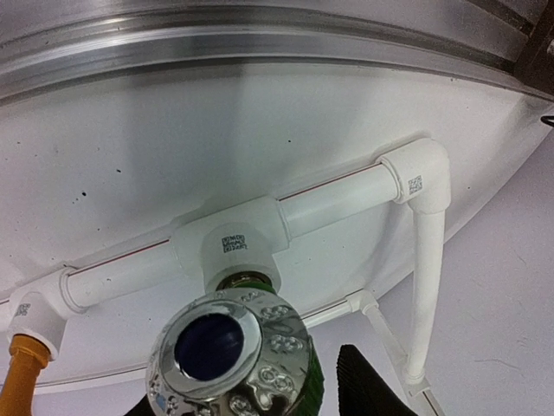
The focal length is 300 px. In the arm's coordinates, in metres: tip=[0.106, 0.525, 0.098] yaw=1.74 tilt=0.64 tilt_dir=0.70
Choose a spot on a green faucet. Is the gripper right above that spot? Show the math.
Green faucet: pixel (229, 359)
Where the gripper would land: (205, 159)
Offset right in the picture ≈ -0.013 m, after correcting for the viewing angle (in raw pixels, the point is right of the landing spot)
Offset up in the picture ≈ 0.023 m, after correcting for the viewing angle (in raw pixels, the point is below the landing spot)
Picture right, in the arm's axes = (cos(yaw), sin(yaw)) = (cos(1.74), sin(1.74)) = (-0.168, 0.986)
Picture up, in the arm's axes = (-sin(yaw), cos(yaw)) = (-0.986, -0.168)
Move = offset right * picture right + offset up * picture up = -0.013 * (-0.168, 0.986) + 0.023 * (-0.986, -0.168) = (-0.020, -0.017) m
Target = tip + move = (0.106, 0.525) + (-0.020, -0.017) = (0.086, 0.508) m
Distance to move = sqrt((-0.020)^2 + (-0.017)^2) = 0.026 m
Lined up (within 0.02 m)? 0.026 >= 0.02, so no
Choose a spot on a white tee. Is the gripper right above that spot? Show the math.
White tee: pixel (235, 247)
Where the gripper would land: (205, 159)
Offset right in the picture ≈ 0.001 m
Offset up in the picture ≈ -0.031 m
Picture right, in the arm's axes = (cos(yaw), sin(yaw)) = (cos(1.74), sin(1.74)) = (-0.168, 0.986)
Picture up, in the arm's axes = (-sin(yaw), cos(yaw)) = (-0.986, -0.168)
Move = offset right * picture right + offset up * picture up = 0.001 * (-0.168, 0.986) + (-0.031) * (-0.986, -0.168) = (0.030, 0.006) m
Target = tip + move = (0.106, 0.525) + (0.030, 0.006) = (0.136, 0.531) m
Distance to move = sqrt(0.030^2 + 0.006^2) = 0.031 m
Lined up (within 0.02 m)? 0.031 >= 0.02, so no
